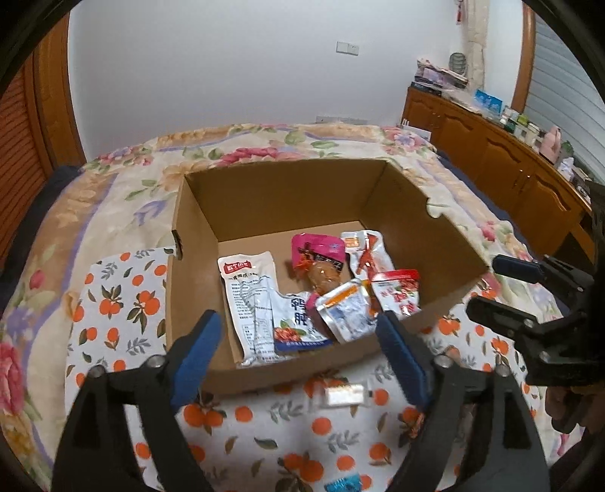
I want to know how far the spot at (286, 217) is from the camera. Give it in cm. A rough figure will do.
36 centimetres
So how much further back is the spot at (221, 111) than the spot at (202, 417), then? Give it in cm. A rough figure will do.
112 centimetres
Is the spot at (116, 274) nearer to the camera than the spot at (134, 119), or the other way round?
the spot at (116, 274)
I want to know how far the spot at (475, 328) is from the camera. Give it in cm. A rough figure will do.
28 centimetres
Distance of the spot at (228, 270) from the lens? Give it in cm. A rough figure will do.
30 centimetres
